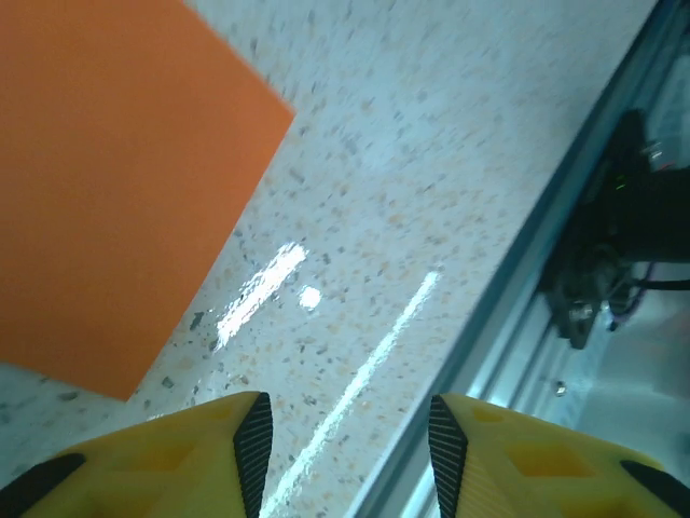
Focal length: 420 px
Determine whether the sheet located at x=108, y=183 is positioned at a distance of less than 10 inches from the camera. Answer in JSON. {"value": true}
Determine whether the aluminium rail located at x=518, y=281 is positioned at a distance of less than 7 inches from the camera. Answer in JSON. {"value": false}
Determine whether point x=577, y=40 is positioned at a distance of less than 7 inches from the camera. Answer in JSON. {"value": false}
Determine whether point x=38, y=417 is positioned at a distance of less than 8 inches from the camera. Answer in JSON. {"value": true}
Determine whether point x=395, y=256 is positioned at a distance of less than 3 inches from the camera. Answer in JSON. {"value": false}
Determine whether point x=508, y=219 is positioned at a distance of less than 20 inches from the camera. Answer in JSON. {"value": true}
